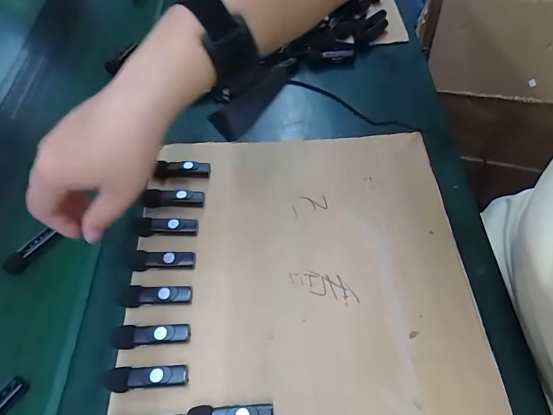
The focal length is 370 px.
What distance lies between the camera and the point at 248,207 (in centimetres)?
38.5

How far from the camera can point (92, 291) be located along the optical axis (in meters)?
0.37

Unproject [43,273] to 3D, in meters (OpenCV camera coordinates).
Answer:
(-0.250, 0.071, 0.400)

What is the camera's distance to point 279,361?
307mm

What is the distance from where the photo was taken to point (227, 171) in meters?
0.41

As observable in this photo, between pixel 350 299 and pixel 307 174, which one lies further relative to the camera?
pixel 307 174

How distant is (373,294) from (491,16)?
2.329 feet

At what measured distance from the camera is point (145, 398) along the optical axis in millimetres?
287

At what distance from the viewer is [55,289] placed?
385 mm

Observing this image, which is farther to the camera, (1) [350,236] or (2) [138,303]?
(1) [350,236]

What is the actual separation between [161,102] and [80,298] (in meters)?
0.24

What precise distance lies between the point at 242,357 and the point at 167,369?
0.06 m

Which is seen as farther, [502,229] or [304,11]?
[502,229]

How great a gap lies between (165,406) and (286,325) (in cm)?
11.2

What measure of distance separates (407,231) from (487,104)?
0.36 meters

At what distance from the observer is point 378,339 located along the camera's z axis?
12.28 inches

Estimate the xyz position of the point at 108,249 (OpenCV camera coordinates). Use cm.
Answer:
(-16.9, 4.2, 37.6)

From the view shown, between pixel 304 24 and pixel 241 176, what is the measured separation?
0.544 ft

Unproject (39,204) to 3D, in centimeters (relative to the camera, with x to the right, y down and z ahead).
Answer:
(-17.6, -0.2, 27.7)

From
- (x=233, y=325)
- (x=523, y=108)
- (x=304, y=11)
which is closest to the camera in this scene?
(x=304, y=11)

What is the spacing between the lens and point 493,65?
793 millimetres

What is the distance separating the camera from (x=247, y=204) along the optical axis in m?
0.39

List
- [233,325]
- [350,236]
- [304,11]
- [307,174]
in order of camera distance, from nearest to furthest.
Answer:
[304,11], [233,325], [350,236], [307,174]
